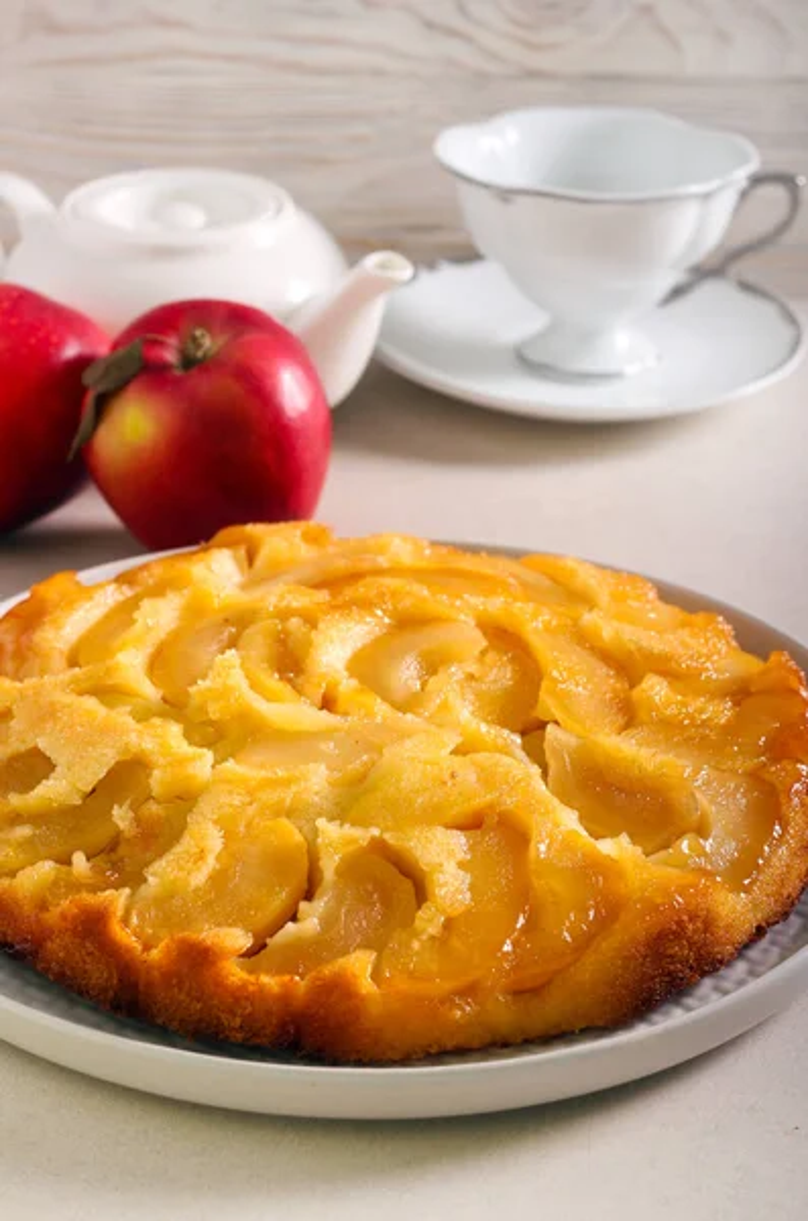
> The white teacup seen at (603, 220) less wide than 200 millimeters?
Yes.
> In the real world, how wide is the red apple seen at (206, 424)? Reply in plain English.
The real-world width of the red apple seen at (206, 424) is close to 70 millimeters.
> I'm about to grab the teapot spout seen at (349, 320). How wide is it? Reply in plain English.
Width-wise, the teapot spout seen at (349, 320) comes in at 24 millimeters.
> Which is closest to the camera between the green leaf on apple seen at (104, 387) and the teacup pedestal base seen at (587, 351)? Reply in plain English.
Looking at the green leaf on apple seen at (104, 387) and the teacup pedestal base seen at (587, 351), what sits nearer the lens is the green leaf on apple.
